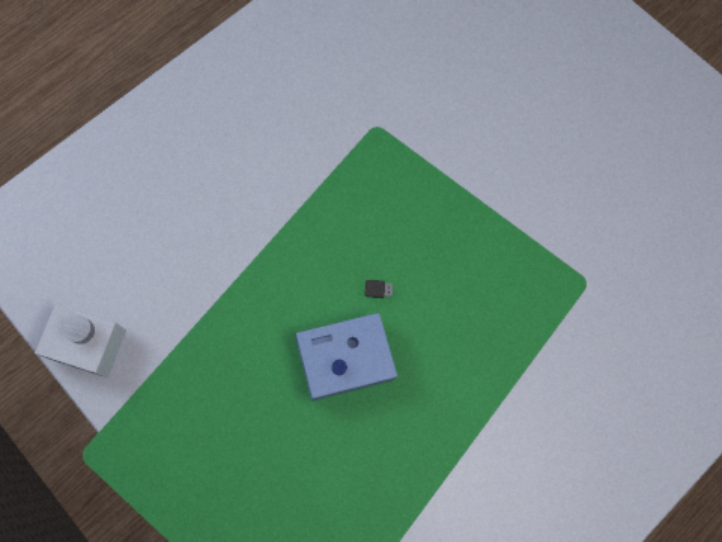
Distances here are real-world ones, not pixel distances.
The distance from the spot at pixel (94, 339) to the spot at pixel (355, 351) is 0.271 metres.
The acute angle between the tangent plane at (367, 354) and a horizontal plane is 0 degrees.
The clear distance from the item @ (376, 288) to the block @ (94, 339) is 0.268 metres.
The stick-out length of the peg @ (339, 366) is 0.008 metres.
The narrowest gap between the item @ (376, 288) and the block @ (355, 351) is 0.025 metres.
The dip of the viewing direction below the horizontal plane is 73 degrees.
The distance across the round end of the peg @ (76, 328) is 0.028 metres.
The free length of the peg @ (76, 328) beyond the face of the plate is 0.015 metres.
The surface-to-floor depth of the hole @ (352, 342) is 0.017 metres.
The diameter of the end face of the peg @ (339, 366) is 0.016 metres.
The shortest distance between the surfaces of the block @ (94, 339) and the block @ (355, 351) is 0.188 metres.
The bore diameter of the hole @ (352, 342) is 0.012 metres.
